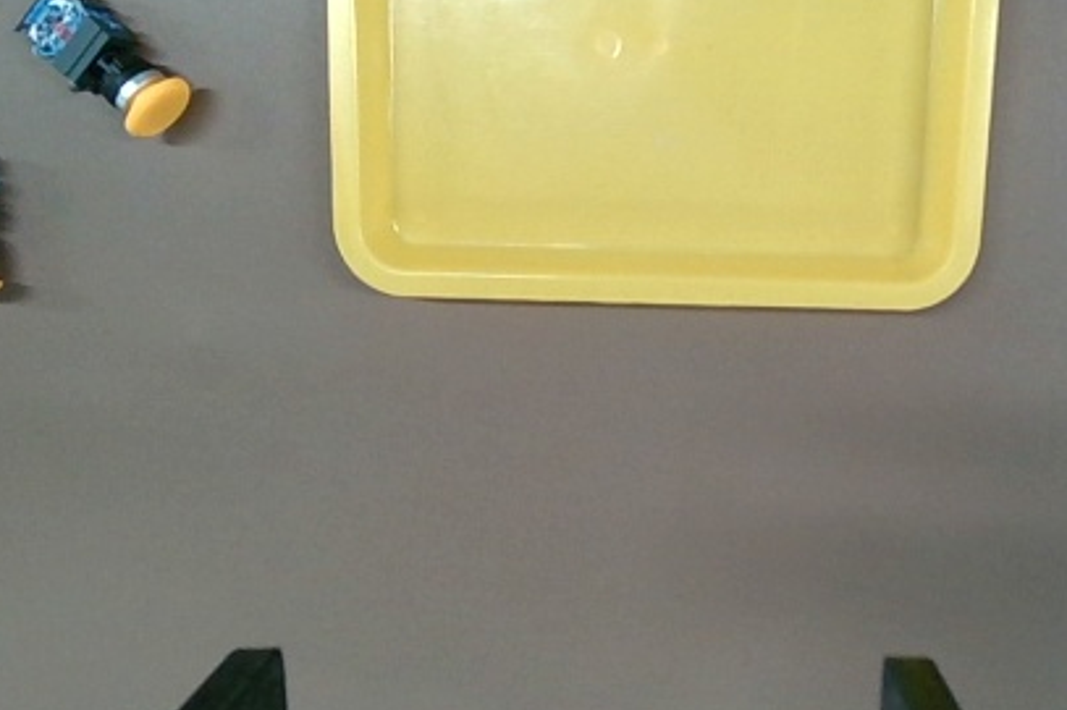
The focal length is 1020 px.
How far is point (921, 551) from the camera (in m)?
0.578
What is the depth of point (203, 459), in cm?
57.6
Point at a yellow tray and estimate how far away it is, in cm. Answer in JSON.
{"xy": [661, 11], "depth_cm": 52.9}
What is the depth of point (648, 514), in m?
0.577
